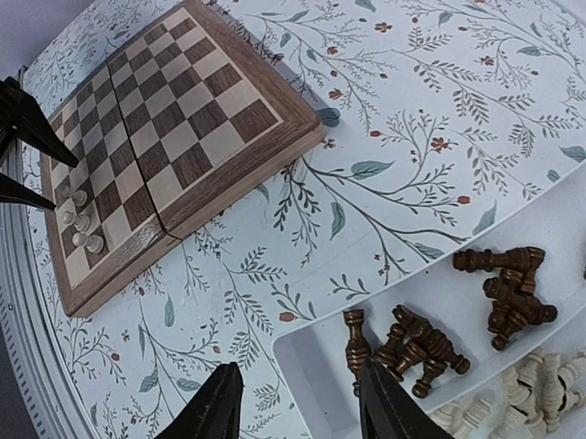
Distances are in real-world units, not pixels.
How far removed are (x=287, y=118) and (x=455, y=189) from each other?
13.5 centimetres

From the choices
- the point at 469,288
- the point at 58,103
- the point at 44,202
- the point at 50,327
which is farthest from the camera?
the point at 58,103

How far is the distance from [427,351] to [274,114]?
0.646 feet

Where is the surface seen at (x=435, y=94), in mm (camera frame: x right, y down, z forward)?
(118, -103, 230)

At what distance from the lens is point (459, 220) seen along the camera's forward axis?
0.20 m

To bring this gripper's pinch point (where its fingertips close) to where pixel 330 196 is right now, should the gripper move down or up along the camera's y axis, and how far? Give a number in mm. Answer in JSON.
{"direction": "up", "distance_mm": 68}

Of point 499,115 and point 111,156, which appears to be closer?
point 499,115

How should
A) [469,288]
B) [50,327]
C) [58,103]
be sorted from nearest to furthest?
[469,288], [50,327], [58,103]

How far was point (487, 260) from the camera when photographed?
173 millimetres

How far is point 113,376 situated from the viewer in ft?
0.74

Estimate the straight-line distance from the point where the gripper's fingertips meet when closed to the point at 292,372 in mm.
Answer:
95

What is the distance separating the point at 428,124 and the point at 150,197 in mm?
229

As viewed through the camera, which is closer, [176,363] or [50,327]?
[176,363]

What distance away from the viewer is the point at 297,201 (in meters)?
0.23

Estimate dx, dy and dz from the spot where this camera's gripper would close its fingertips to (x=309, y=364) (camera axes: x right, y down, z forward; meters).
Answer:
(0.009, 0.047, 0.102)

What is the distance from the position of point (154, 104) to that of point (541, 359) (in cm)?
38.1

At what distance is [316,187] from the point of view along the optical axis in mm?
231

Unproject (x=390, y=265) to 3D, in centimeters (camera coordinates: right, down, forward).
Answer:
(6.5, 3.3, 20.3)

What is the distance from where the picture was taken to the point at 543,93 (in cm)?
20.6

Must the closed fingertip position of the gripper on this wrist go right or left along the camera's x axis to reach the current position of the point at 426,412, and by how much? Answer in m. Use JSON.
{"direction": "right", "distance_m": 0.075}

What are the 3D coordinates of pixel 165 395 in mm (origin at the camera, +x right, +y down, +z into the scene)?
(-105, 146, 212)

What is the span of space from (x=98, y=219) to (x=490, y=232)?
320 millimetres

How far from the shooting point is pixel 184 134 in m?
0.24

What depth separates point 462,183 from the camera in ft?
0.68

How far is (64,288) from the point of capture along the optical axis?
23.7 cm

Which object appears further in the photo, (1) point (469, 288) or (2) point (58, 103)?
(2) point (58, 103)

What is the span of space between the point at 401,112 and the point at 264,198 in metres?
0.13
